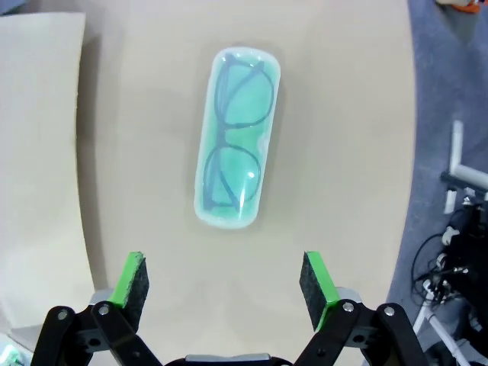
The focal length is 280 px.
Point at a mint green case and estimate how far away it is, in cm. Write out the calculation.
Location: (235, 170)
Endpoints: (220, 226), (249, 48)
Size in the image = sqrt((249 - 220)^2 + (226 - 48)^2) = 180 px
Physical size: about 16.7 cm
Distance = focal length * physical size / size in the image = 280 * 16.7 / 180 = 26.0 cm
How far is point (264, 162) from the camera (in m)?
0.24
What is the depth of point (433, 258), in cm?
128.6
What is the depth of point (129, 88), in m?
0.25
